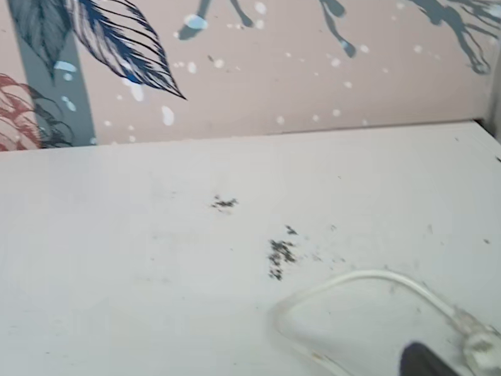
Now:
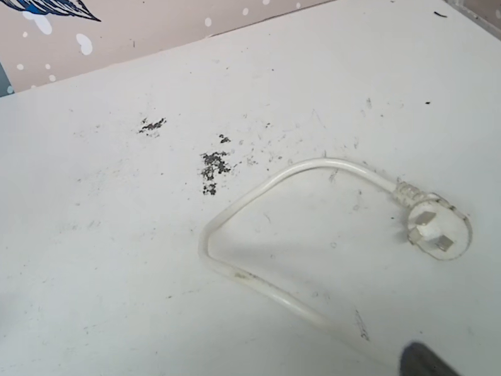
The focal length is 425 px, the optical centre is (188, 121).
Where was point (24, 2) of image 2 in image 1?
[126, 70]
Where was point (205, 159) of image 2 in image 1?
[273, 245]
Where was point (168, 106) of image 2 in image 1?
[239, 188]
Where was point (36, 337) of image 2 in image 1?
[110, 371]
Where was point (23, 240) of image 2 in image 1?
[101, 280]
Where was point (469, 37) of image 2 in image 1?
out of view
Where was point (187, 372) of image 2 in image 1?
out of view
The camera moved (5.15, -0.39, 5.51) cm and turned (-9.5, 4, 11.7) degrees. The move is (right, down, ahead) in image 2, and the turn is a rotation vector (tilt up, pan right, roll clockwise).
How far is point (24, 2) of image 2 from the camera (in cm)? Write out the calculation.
In image 1: (126, 70)
Lens distortion: small, but non-square pixels can throw off triangulation
Estimated depth: about 52.3 cm
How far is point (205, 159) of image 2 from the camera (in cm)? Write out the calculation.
In image 1: (273, 245)
Lens distortion: small, but non-square pixels can throw off triangulation
Estimated depth: about 37.0 cm
